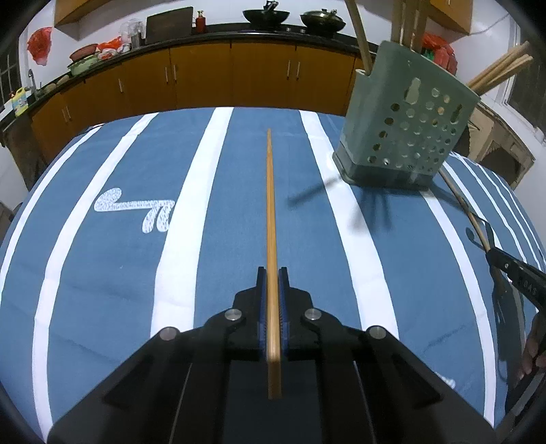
When pixel 274,76 and the blue cloth near 102,256 are compared by distance to the camera, the closer is the blue cloth near 102,256.
Seen from the camera, the green perforated utensil holder near 403,137 lies at a depth of 16 cm.
From the look of it, the wooden chopstick near 270,205 is 16 cm from the camera.
The distance from the camera to pixel 101,235 is 14 cm.
The segment joining the green perforated utensil holder near 403,137 and pixel 312,259 has a length of 14 cm.
As for pixel 231,345 and pixel 203,214, the farther away is pixel 203,214.
The actual distance between the blue cloth near 102,256 and pixel 274,76 is close to 133 cm.
